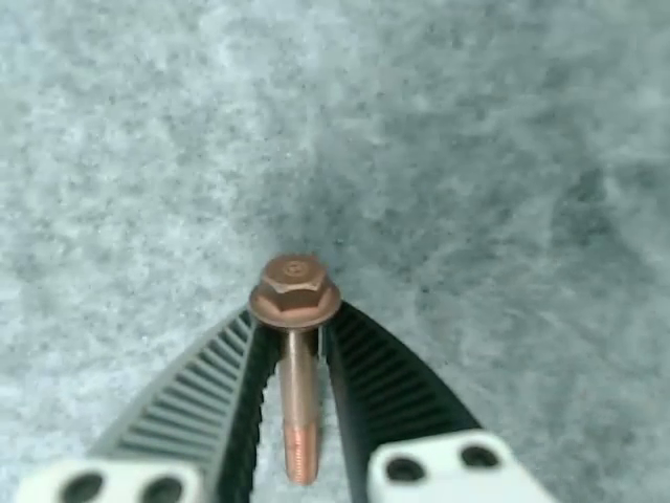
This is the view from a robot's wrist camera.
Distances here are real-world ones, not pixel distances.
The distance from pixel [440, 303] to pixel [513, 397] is 3.7 cm.
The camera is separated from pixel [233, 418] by 8.8 cm.
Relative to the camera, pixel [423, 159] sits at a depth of 12.0 cm.
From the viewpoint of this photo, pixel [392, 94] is 11.6 cm away.
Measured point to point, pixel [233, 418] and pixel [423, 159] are 7.5 cm apart.
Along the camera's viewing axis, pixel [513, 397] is 13.8 cm out.
